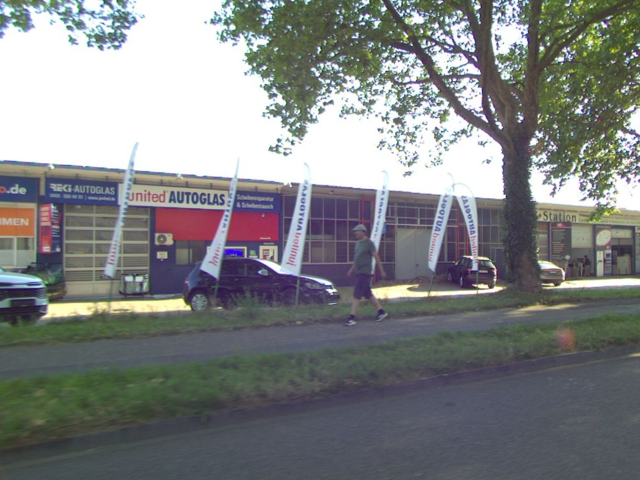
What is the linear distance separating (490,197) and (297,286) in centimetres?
2586

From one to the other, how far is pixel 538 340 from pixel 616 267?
43.4 meters

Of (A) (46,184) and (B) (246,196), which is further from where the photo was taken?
(B) (246,196)

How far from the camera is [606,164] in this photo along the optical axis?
82.8ft

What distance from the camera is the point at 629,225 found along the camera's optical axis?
42564 millimetres

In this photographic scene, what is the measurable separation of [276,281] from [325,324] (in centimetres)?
434

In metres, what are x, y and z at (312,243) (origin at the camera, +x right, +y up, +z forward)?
(-0.38, -0.18, 27.99)

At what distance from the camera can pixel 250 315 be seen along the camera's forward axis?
8925 millimetres

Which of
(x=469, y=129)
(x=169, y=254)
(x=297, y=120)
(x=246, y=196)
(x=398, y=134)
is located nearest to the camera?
(x=297, y=120)

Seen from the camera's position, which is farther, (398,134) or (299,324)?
(398,134)

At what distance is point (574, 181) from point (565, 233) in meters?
12.7

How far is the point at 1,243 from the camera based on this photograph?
66.8 ft

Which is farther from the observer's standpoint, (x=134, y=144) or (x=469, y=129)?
(x=469, y=129)

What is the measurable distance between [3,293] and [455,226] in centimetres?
2702

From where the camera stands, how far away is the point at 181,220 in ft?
77.9

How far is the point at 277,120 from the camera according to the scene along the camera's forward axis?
485 inches

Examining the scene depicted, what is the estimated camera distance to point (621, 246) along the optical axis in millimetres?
49744

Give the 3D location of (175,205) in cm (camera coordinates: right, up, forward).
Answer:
(-672, 155, 2366)

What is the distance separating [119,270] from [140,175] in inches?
165

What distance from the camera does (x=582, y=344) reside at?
7557 mm

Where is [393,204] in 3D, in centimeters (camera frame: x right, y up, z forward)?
(440, 205, 2992)

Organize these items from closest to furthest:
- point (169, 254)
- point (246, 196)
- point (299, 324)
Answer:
point (299, 324) < point (169, 254) < point (246, 196)

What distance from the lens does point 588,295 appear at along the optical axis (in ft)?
42.4
